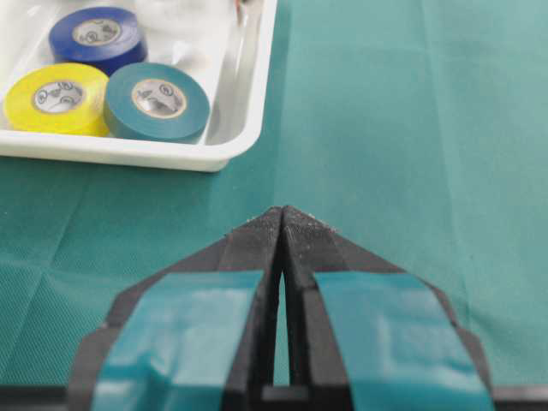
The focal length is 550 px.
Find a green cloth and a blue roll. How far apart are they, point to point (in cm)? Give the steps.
Green cloth: at (406, 128), depth: about 36.8 cm
Blue roll: at (101, 38), depth: about 38.3 cm
Offset in the image plane: about 22.0 cm
Depth offset = 38.3 - 36.8 = 1.5 cm
Straight-line distance = sqrt(offset in the image plane^2 + depth offset^2) = sqrt(22.0^2 + 1.5^2) = 22.1 cm
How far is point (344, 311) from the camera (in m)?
0.079
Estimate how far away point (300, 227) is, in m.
0.122
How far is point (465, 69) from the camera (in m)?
0.419
